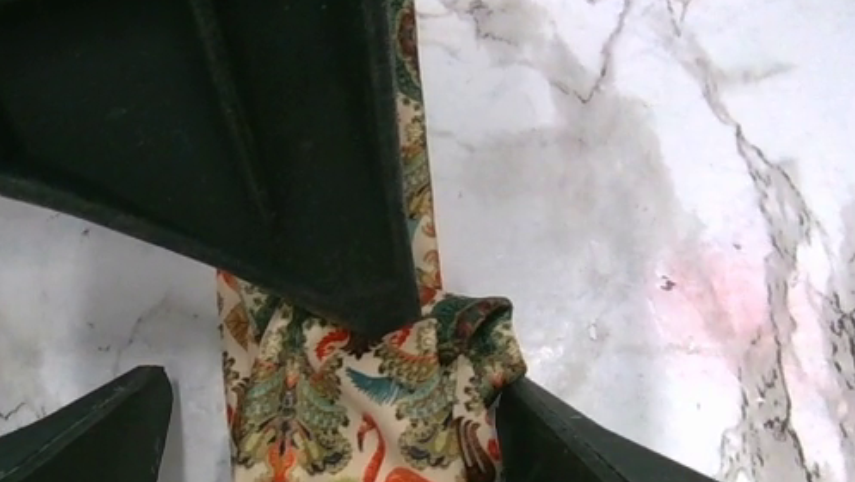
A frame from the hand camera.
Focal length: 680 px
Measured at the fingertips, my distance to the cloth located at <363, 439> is 23 mm.
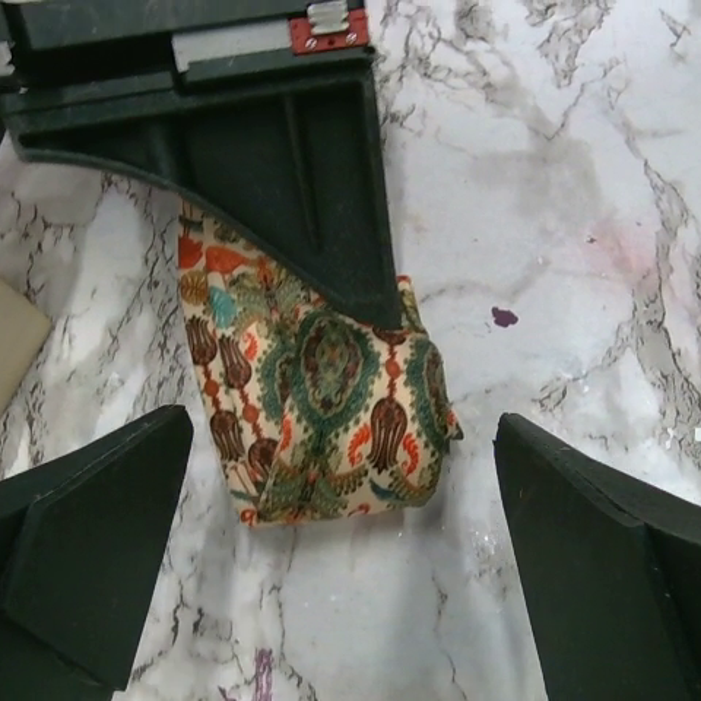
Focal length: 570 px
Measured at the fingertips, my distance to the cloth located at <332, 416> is 11 mm.
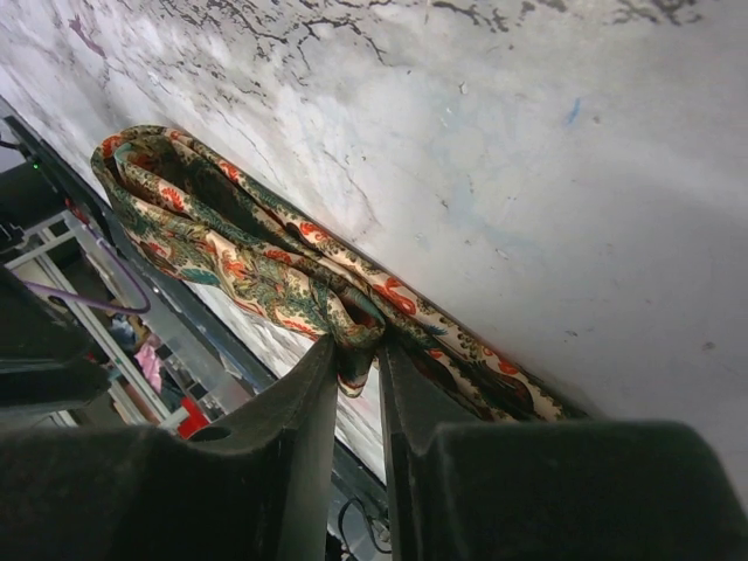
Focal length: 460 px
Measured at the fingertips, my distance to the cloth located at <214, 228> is 60 mm.
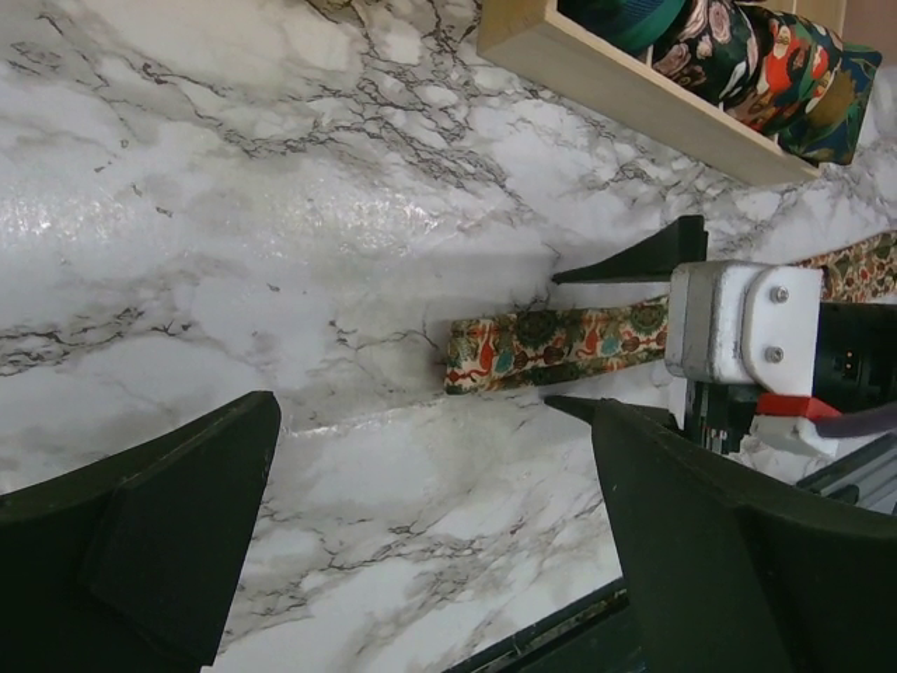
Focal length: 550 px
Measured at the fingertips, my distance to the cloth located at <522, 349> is 175 mm.
